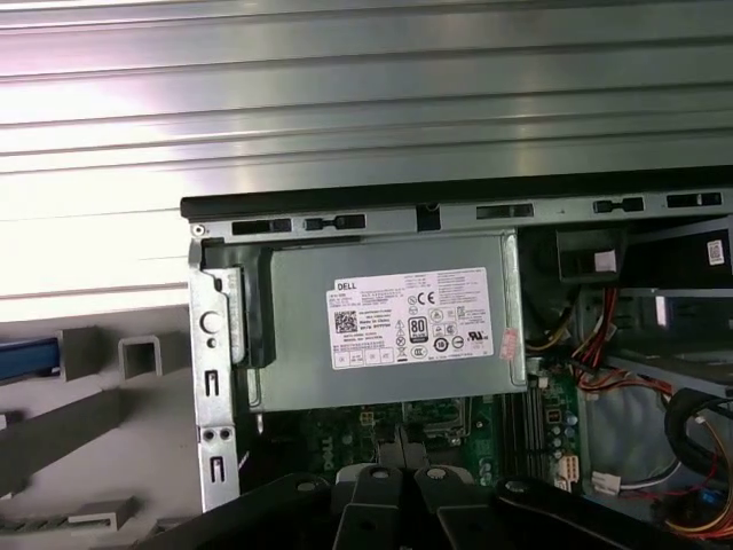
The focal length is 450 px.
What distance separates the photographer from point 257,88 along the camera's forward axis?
1.231 ft

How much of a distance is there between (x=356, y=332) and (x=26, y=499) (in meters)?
0.333

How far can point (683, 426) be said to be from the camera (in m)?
0.312

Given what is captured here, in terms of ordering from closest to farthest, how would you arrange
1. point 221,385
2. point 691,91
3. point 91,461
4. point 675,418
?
1. point 221,385
2. point 675,418
3. point 91,461
4. point 691,91

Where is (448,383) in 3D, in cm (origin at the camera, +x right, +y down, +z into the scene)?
(3.9, 4.9, 21.6)

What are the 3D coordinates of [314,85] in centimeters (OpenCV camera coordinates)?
(-4.3, -16.3, 37.6)

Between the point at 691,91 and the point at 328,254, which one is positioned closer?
the point at 328,254

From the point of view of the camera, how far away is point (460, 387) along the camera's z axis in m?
0.216

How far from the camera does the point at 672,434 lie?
31.8 centimetres

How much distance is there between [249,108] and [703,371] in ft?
1.214

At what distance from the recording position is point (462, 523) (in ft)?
0.293

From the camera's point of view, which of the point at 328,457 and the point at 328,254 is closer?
the point at 328,254

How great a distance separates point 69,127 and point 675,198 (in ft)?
1.418

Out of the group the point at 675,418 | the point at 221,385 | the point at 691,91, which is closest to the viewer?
the point at 221,385

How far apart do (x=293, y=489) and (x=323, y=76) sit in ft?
1.148

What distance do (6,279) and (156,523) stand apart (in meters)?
0.233

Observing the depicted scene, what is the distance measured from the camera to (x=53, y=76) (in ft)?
1.220

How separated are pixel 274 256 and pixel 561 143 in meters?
0.285

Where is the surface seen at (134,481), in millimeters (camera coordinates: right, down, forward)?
(-185, 161, 359)

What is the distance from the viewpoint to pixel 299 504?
0.328ft

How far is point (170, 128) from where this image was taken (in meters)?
0.373

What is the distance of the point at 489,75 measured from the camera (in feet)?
1.246
